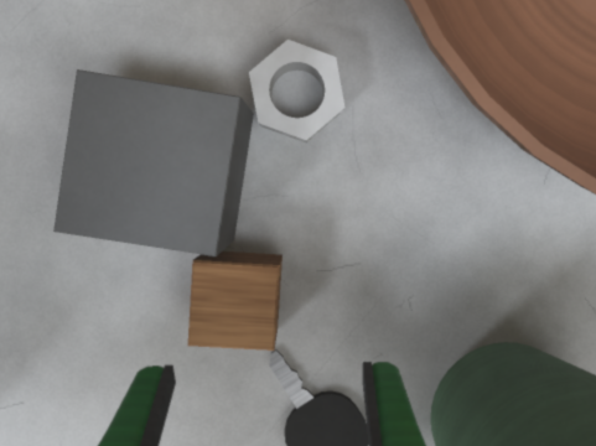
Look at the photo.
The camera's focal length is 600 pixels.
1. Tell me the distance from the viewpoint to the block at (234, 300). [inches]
6.6 in
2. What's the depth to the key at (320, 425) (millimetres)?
191 mm
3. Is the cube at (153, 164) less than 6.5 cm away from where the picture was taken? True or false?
false
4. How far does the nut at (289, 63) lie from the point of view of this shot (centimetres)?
17.3 cm
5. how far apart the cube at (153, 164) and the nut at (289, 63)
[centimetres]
5.2 cm
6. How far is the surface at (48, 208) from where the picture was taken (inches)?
7.5 in
